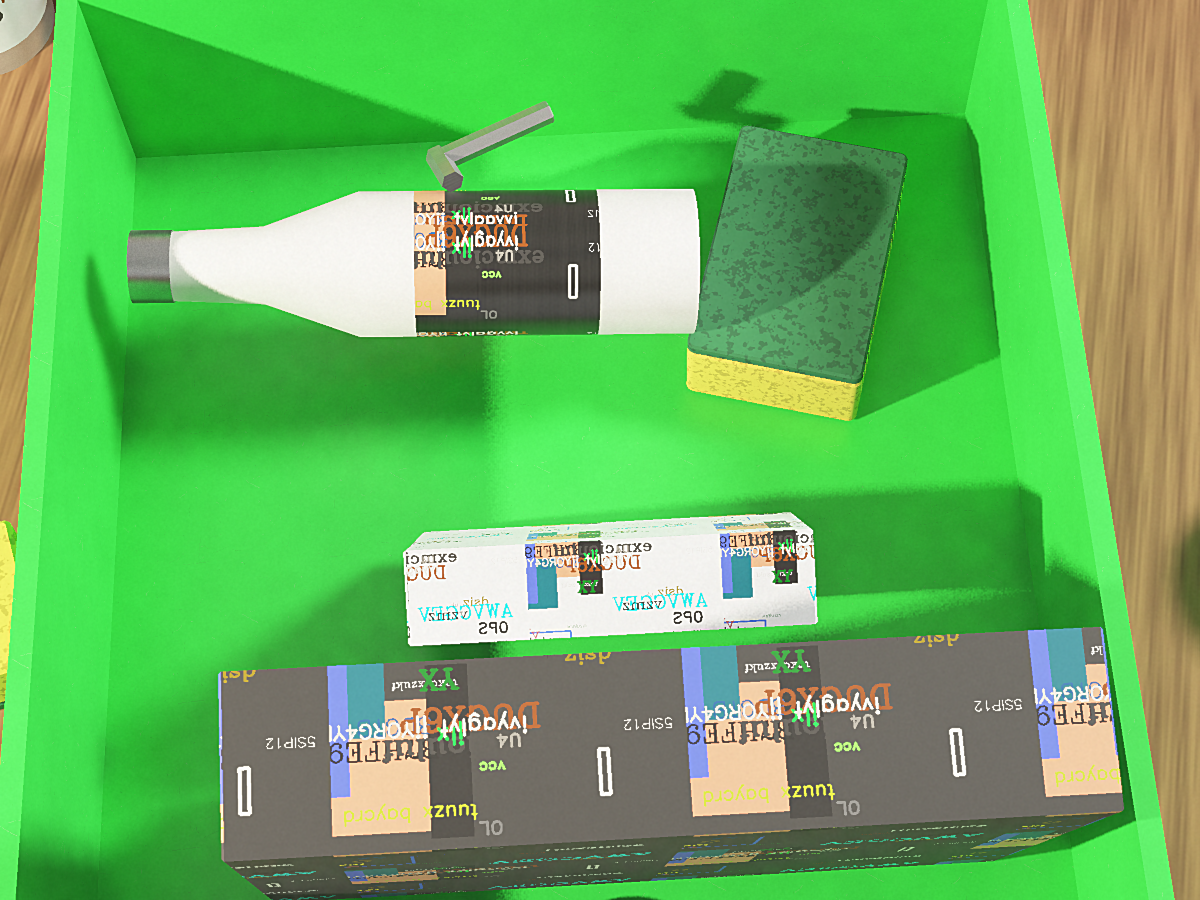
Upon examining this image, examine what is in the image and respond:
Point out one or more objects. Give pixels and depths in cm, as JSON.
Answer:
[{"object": "box", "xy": [610, 579], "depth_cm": 85.0}, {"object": "sponge", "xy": [796, 273], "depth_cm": 96.4}]

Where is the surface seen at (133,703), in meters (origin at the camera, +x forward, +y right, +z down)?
(0.928, -0.191, 0.104)

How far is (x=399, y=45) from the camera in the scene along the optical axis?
0.981m

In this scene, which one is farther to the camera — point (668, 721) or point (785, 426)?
point (785, 426)

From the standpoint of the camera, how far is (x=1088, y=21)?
107.2cm

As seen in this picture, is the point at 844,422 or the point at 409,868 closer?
the point at 409,868

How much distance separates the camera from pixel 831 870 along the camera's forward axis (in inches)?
34.81

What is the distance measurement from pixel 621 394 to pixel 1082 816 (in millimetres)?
332

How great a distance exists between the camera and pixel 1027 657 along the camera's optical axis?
723 mm

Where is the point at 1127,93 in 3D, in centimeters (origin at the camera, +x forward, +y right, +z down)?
(105.3, 24.5, -16.5)

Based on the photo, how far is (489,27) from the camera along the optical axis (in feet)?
3.192

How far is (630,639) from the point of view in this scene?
36.82 inches

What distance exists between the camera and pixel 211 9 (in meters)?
0.953

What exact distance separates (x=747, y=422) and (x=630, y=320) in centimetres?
8.2

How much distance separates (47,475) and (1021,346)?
1.294 feet

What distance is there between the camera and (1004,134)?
37.44 inches

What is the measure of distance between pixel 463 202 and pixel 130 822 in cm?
28.2
